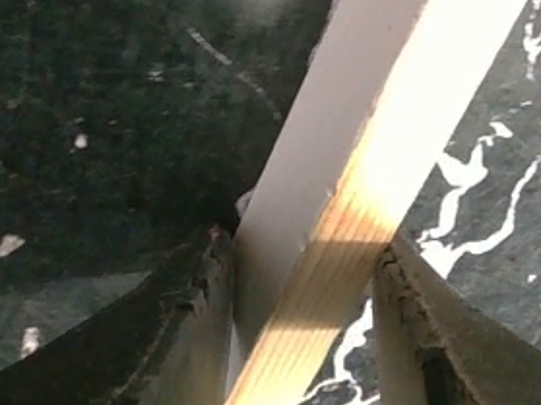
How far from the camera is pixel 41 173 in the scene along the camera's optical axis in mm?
131

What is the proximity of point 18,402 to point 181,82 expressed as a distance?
0.208 feet

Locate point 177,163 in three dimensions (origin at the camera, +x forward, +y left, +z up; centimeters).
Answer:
(13.7, 1.5, 0.6)

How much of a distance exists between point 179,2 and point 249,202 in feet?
0.14

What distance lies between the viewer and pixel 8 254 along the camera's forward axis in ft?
0.46

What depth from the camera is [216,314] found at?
12.3 centimetres

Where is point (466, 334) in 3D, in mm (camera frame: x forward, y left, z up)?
(93, -22, -14)

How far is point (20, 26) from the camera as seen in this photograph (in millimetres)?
114

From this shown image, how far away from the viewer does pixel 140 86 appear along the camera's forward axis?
0.13 meters

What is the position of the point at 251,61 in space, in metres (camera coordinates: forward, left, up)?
(0.128, 0.003, 0.022)

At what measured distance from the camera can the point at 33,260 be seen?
14.1 centimetres

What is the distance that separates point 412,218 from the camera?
163 millimetres

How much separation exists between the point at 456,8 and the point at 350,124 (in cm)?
2.3

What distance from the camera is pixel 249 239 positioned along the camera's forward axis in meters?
0.15

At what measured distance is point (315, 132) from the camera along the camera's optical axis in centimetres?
13.1
